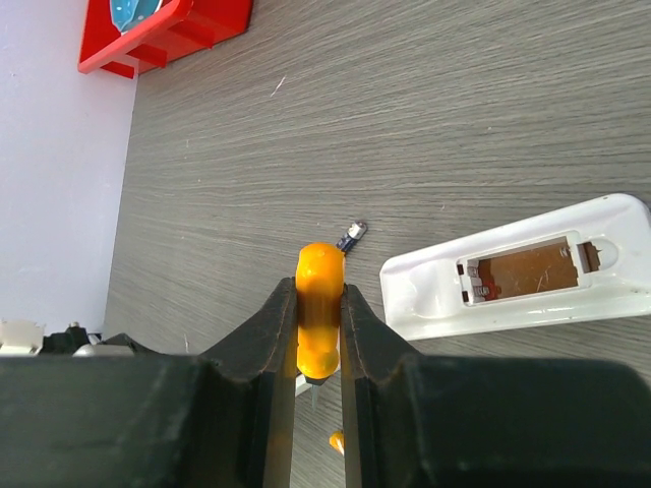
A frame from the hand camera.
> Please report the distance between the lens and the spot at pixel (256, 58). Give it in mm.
393 millimetres.
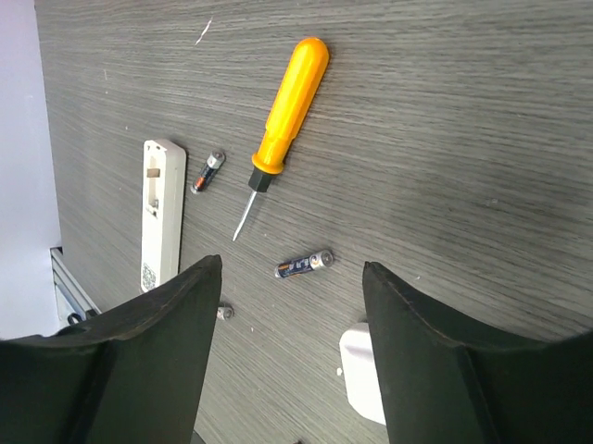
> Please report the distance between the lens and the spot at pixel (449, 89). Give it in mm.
145 millimetres.
